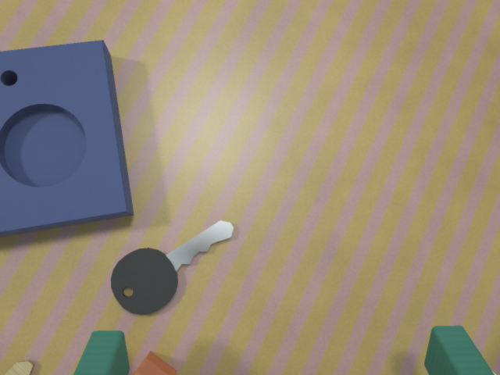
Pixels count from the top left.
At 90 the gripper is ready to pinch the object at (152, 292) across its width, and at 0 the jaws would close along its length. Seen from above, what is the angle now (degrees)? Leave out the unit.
23

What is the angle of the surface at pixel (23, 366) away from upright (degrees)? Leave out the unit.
90

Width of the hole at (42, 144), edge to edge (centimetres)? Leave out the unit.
3.2

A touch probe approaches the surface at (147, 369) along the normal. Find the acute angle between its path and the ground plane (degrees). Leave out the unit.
90

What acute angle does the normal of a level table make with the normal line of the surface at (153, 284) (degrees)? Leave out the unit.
0

